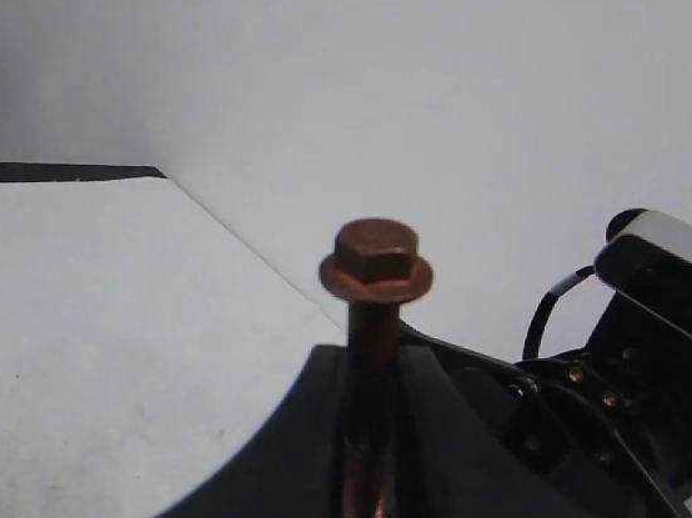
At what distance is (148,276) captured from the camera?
0.640 m

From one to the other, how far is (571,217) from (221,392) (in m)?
0.392

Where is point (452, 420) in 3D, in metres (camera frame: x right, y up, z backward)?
(0.015, -0.023, -0.089)

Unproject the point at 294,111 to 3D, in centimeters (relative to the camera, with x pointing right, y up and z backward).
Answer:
(-6.5, 18.4, -76.4)

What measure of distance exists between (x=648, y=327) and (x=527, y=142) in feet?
1.531

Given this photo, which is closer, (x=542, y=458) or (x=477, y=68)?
(x=542, y=458)

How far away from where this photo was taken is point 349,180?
751mm

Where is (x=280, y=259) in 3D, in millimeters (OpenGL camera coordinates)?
(-86, 0, -814)

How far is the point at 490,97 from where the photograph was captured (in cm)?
65.3

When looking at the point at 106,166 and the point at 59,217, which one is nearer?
the point at 59,217

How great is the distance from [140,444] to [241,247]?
1.291ft

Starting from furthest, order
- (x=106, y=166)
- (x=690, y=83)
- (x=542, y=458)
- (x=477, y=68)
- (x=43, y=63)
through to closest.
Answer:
(x=43, y=63) → (x=106, y=166) → (x=477, y=68) → (x=690, y=83) → (x=542, y=458)

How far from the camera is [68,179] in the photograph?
2.319 ft

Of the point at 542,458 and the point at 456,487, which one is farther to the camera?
the point at 542,458

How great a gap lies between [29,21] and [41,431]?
0.720m

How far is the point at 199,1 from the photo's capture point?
2.575 feet

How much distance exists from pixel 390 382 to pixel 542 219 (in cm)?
58.9

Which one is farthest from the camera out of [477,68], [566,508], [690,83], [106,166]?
[106,166]

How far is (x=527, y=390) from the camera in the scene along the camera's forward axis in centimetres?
19.3

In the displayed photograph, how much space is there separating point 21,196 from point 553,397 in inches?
23.25

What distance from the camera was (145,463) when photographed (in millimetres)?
447

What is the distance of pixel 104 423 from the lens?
1.493ft

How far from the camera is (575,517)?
0.066 m
